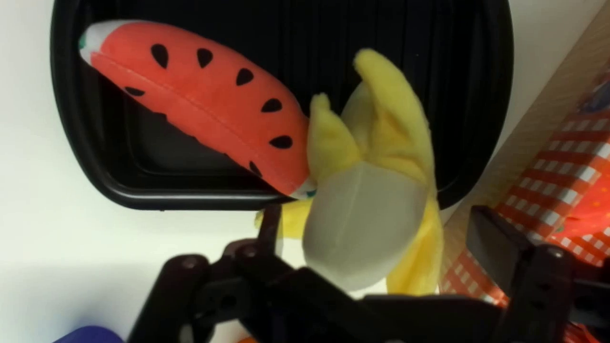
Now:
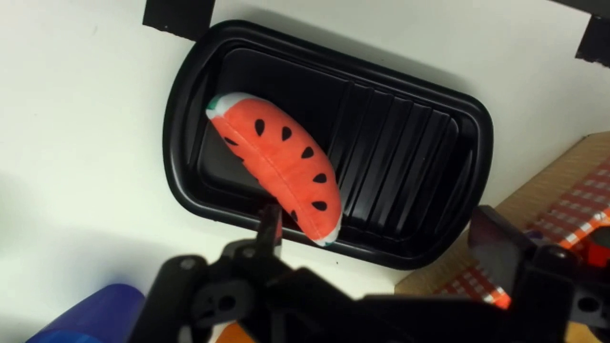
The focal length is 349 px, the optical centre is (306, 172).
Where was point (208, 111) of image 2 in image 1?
[82, 51]
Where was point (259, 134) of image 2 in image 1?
[164, 66]
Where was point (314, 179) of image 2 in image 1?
[263, 109]
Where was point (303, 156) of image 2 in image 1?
[239, 82]
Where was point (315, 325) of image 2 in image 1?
on the gripper
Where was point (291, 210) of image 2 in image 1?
[249, 162]
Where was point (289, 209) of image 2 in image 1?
[246, 162]
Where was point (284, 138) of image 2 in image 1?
[203, 64]
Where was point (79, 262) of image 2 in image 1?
[35, 312]
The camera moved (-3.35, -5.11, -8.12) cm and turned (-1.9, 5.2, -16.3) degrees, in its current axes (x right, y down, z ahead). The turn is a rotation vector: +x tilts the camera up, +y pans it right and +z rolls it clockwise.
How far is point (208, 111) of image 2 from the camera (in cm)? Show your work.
In image 1: (82, 51)
Lens distortion: small
Without the rotation = (82, 51) rotated by (1.9, -5.2, 16.3) degrees = (80, -37)
Shift in y = -37 − 111 = -148 px
Pixels from centre = -37 − 172 = -209 px
Depth = (focal length × move down − pixels from centre × move ahead) ÷ shift = (349 × (-5.11) − (-209) × (-8.12)) ÷ (-148) = (-1783.39 − 1697.08) ÷ (-148) = -3480.47 ÷ (-148) = 23.5 cm
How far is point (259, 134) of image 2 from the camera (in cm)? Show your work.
In image 1: (164, 66)
Lens distortion: small
Without the rotation = (164, 66) rotated by (1.9, -5.2, 16.3) degrees = (164, 7)
Shift in y = 7 − 134 = -127 px
Pixels from centre = 7 − 172 = -165 px
Depth = (focal length × move down − pixels from centre × move ahead) ÷ shift = (349 × (-5.11) − (-165) × (-8.12)) ÷ (-127) = (-1783.39 − 1339.8) ÷ (-127) = -3123.19 ÷ (-127) = 24.6 cm
